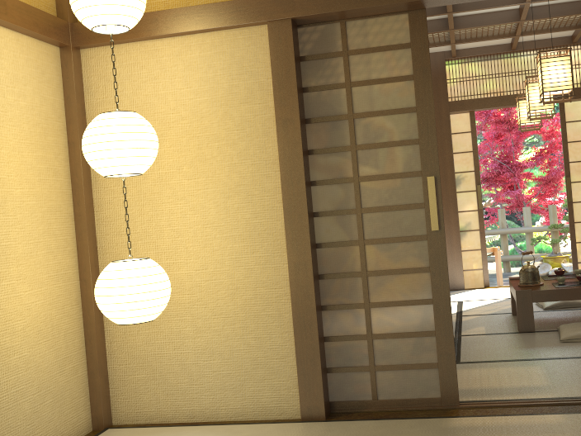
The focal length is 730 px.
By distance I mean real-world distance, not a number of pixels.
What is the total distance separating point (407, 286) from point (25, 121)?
2246mm

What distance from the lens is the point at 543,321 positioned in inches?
250

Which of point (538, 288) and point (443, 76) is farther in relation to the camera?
point (443, 76)

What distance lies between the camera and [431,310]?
13.4 feet

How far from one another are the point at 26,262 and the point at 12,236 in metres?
0.17

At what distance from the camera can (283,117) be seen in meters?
4.07

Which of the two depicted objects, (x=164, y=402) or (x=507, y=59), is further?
(x=507, y=59)

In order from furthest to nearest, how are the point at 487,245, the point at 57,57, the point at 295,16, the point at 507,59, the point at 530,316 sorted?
1. the point at 487,245
2. the point at 507,59
3. the point at 530,316
4. the point at 57,57
5. the point at 295,16

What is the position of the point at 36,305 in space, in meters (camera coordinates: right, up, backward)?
(-1.32, -0.46, -3.90)

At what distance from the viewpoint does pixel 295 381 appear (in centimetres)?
415

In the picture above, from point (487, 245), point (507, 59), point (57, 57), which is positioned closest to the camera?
point (57, 57)

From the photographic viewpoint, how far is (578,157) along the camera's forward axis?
8.86 metres

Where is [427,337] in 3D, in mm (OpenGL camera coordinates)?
(769, -671, -4090)

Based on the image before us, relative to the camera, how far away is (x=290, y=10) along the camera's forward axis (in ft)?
13.2

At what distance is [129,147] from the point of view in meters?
3.47

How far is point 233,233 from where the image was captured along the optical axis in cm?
421

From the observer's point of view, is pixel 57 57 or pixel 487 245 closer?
pixel 57 57

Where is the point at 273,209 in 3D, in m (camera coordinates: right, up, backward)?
(-0.09, 0.05, -4.15)

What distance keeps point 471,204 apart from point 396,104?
539cm

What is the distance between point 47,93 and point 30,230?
801 millimetres

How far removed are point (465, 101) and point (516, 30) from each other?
4.19ft

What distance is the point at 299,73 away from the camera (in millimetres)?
4119

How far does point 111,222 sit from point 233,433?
55.7 inches
